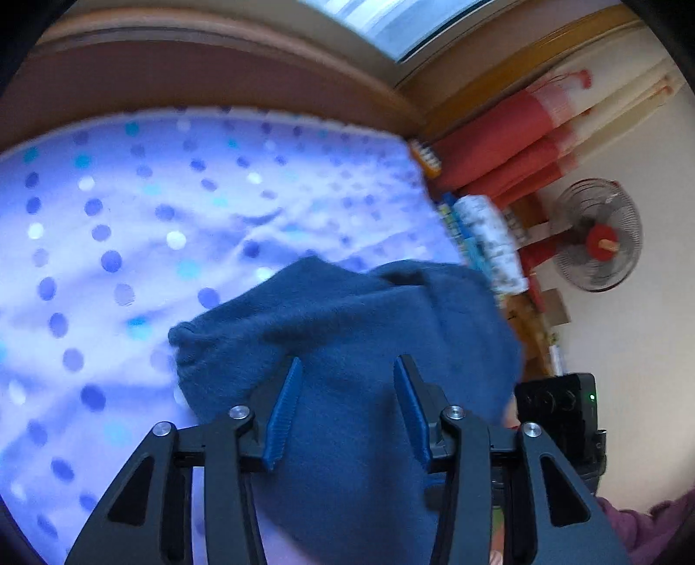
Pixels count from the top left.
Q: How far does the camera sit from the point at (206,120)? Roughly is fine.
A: Around 0.16 m
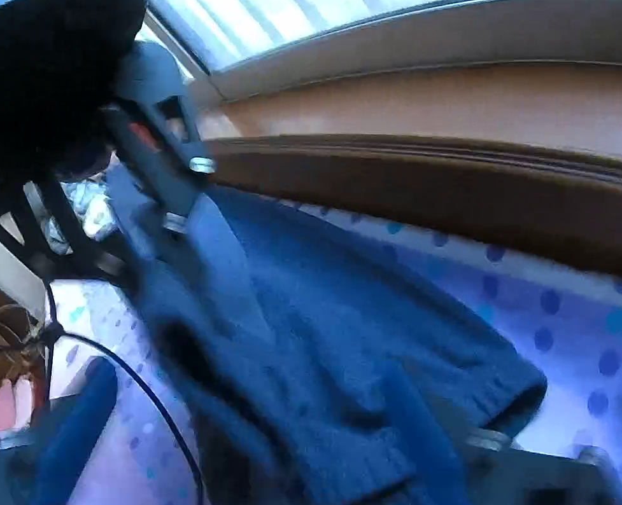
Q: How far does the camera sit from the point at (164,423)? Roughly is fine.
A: Around 0.31 m
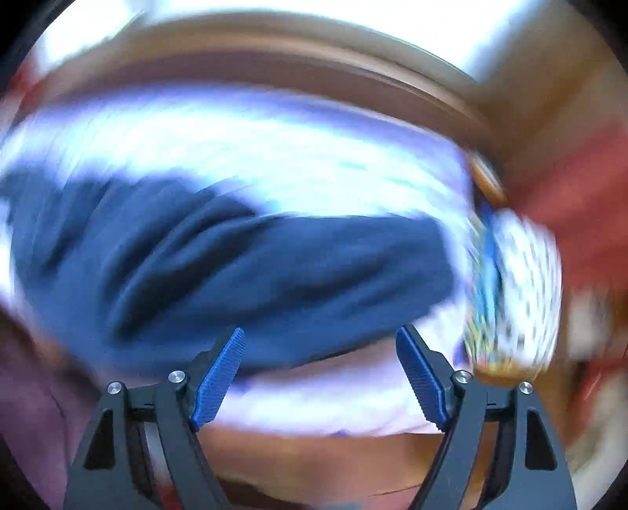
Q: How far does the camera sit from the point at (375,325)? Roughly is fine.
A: Around 0.20 m
